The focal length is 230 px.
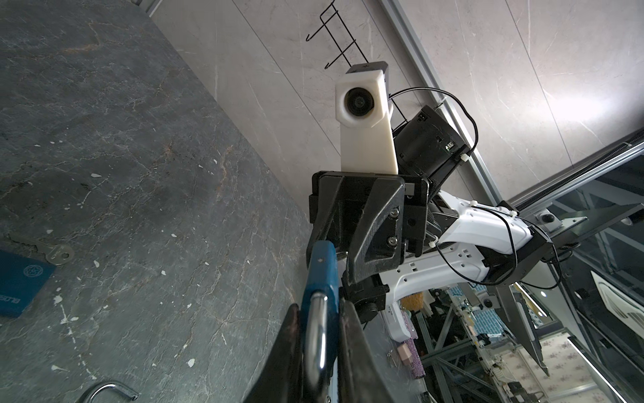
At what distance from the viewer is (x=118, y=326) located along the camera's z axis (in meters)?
0.21

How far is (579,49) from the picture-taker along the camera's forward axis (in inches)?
20.90

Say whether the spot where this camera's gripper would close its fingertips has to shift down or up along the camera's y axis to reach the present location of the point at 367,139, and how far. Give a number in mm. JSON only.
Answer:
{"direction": "up", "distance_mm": 90}

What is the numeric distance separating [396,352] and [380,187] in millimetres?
715

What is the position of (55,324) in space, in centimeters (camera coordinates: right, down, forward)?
(-21.2, 10.0, 18.0)

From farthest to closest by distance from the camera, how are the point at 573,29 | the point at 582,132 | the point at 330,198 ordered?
1. the point at 582,132
2. the point at 573,29
3. the point at 330,198

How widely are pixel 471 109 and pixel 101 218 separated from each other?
29.95 inches

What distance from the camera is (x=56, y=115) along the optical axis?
26.0 cm

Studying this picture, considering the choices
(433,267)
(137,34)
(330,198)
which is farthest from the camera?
(137,34)

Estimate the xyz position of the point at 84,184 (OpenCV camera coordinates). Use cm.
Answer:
(-26.0, -0.6, 24.6)

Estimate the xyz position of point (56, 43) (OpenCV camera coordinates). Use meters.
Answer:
(-0.363, -0.188, 0.307)

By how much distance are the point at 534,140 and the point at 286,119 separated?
685 mm

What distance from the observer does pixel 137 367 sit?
0.21 meters

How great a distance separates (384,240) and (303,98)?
54.8 centimetres

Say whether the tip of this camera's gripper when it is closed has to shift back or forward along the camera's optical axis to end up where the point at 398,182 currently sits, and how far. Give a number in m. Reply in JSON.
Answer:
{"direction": "forward", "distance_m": 0.072}

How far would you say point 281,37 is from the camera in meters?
0.59

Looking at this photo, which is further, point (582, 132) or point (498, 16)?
point (582, 132)

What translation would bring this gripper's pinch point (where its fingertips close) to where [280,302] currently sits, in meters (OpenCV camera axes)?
(-0.072, 0.133, 0.304)

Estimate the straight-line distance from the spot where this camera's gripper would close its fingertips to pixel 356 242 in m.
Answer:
0.05

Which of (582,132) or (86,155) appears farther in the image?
(582,132)

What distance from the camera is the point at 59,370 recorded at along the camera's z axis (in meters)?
0.17

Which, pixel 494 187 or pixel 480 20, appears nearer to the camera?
pixel 480 20

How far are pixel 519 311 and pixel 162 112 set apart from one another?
0.91m

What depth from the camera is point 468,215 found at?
0.33 metres

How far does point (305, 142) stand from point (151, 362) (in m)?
0.55

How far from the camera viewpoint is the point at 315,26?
0.57m

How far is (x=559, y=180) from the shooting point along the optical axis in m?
0.62
